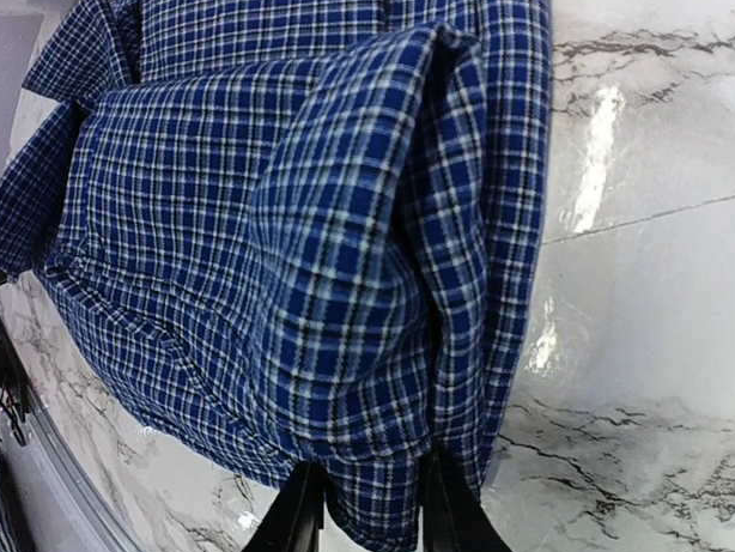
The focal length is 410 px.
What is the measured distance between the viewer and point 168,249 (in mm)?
138

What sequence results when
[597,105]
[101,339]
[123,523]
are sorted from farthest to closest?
[123,523], [101,339], [597,105]

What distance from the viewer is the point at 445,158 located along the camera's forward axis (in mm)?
79

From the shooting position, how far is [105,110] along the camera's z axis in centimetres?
13.7

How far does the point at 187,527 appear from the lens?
0.180 m

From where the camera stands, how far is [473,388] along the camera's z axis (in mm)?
92

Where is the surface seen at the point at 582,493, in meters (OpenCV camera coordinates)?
(0.058, 0.059, 0.091)

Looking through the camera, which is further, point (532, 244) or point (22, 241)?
point (22, 241)

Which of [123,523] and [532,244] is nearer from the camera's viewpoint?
[532,244]

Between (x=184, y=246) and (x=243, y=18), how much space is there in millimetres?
82

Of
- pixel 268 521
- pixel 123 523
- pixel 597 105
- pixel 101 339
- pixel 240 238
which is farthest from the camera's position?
pixel 123 523

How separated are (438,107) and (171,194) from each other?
9.7 centimetres

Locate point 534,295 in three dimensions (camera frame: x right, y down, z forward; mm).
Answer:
(43, 5, 100)

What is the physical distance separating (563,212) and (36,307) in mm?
425

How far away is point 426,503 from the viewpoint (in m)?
0.072

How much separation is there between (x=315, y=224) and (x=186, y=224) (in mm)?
79

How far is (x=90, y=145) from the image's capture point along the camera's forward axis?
0.145 metres

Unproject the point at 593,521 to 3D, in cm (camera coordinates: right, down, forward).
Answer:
(6.3, 6.8, 8.8)

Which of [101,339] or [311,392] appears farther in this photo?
[101,339]

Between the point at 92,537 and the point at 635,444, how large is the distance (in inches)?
16.68

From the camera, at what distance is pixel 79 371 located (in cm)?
24.5

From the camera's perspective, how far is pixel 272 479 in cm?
12.5

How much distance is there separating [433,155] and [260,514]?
0.154 meters
